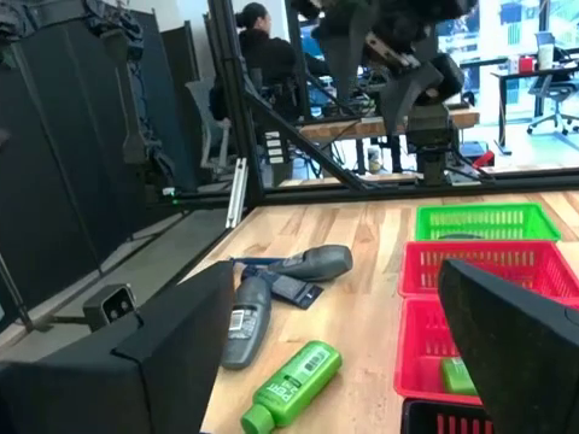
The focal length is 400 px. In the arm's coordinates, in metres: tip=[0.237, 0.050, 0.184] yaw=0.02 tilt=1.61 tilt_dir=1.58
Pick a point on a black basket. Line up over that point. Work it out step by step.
Black basket: pixel (437, 411)
Where the gripper would land: below the image
Gap right in the image ≈ 0.045 m
Gap up in the image ≈ 0.092 m
Image right, in the arm's axes = (cos(yaw), sin(yaw)) = (cos(0.02), sin(0.02)) = (1.000, 0.020)
Image up, in the arm's axes = (-sin(yaw), cos(yaw)) = (-0.020, 1.000)
Move = gap right · image right + gap up · image up = 0.045 · (1.000, 0.020) + 0.092 · (-0.020, 1.000) = (0.043, 0.093) m
New position = tip + move = (0.237, 0.050) + (0.043, 0.093) = (0.280, 0.143) m
Length of the move = √(0.043² + 0.093²) = 0.102 m
Already lined up (within 0.02 m)? 0.102 ≥ 0.02, so no
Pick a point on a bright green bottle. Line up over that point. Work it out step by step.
Bright green bottle: pixel (284, 396)
Where the gripper would land: below the image
Gap right in the image ≈ -0.059 m
Gap up in the image ≈ 0.147 m
Image right, in the arm's axes = (cos(yaw), sin(yaw)) = (cos(0.02), sin(0.02)) = (1.000, 0.020)
Image up, in the arm's axes = (-sin(yaw), cos(yaw)) = (-0.020, 1.000)
Move = gap right · image right + gap up · image up = -0.059 · (1.000, 0.020) + 0.147 · (-0.020, 1.000) = (-0.062, 0.146) m
New position = tip + move = (0.237, 0.050) + (-0.062, 0.146) = (0.175, 0.196) m
Length of the move = √((-0.062)² + 0.146²) = 0.159 m
Already lined up (within 0.02 m)? 0.159 ≥ 0.02, so no
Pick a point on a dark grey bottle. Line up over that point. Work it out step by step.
Dark grey bottle: pixel (250, 320)
Where the gripper would land: below the image
Gap right in the image ≈ -0.097 m
Gap up in the image ≈ 0.246 m
Image right, in the arm's axes = (cos(yaw), sin(yaw)) = (cos(0.02), sin(0.02)) = (1.000, 0.020)
Image up, in the arm's axes = (-sin(yaw), cos(yaw)) = (-0.020, 1.000)
Move = gap right · image right + gap up · image up = -0.097 · (1.000, 0.020) + 0.246 · (-0.020, 1.000) = (-0.102, 0.244) m
New position = tip + move = (0.237, 0.050) + (-0.102, 0.244) = (0.135, 0.294) m
Length of the move = √((-0.102)² + 0.244²) = 0.264 m
Already lined up (within 0.02 m)? 0.264 ≥ 0.02, so no
